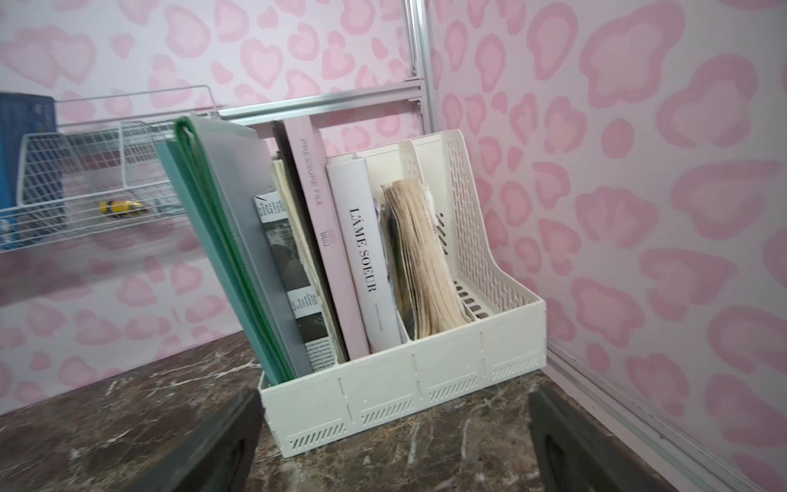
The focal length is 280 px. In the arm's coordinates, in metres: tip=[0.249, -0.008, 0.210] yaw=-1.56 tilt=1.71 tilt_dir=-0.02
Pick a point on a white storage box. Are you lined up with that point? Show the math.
White storage box: at (342, 400)
Spot straight below the gripper: below the picture
Error right in the picture ≈ -0.086 m
Error up in the picture ≈ 0.159 m
Picture right, in the arm's axes = (cos(yaw), sin(yaw)) = (cos(-1.56), sin(-1.56)) = (0.011, -1.000)
Picture up, in the arm's axes = (-sin(yaw), cos(yaw)) = (1.000, 0.011)
Move = error right * picture right + error up * picture up = -0.086 * (0.011, -1.000) + 0.159 * (1.000, 0.011) = (0.158, 0.088) m
New position = tip + move = (0.249, -0.008) + (0.158, 0.088) = (0.407, 0.080) m
Length of the move = sqrt(0.158^2 + 0.088^2) = 0.181 m
Lined up (within 0.02 m)? 0.181 >= 0.02, so no
